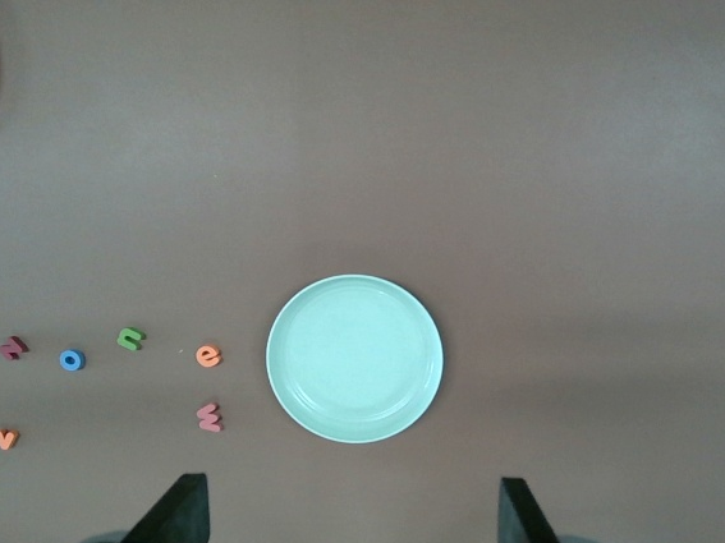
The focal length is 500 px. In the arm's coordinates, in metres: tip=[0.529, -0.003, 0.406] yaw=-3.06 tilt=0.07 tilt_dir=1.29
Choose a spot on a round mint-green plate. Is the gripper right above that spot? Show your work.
Round mint-green plate: at (354, 357)
Going straight down, the gripper lands at: (385, 298)
Error right in the image ≈ -0.037 m
Error up in the image ≈ -0.069 m
Image right, in the arm's axes = (cos(yaw), sin(yaw)) = (cos(-3.06), sin(-3.06)) = (-0.997, -0.082)
Image up, in the arm's axes = (-sin(yaw), cos(yaw)) = (0.082, -0.997)
Move = error right × image right + error up × image up = -0.037 × (-0.997, -0.082) + (-0.069) × (0.082, -0.997) = (0.031, 0.072) m
Target = tip + move = (0.529, -0.003) + (0.031, 0.072) = (0.560, 0.069) m
Distance to move = √(0.031² + 0.072²) = 0.078 m
Lined up (within 0.02 m)? 0.078 ≥ 0.02, so no
